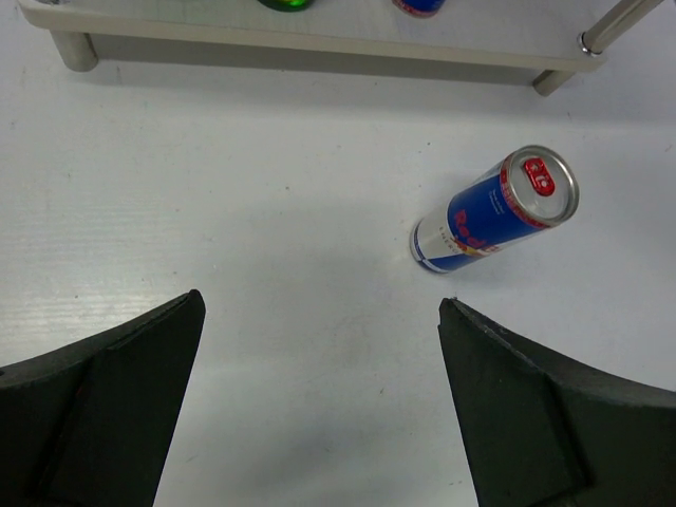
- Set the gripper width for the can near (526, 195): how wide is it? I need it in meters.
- Probably around 0.047 meters.
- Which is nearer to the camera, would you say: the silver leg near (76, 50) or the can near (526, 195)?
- Should be the can.
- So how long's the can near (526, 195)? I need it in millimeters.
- Looks like 137 millimeters.
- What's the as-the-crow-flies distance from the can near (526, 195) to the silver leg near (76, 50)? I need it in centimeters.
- The distance is about 32.8 centimeters.
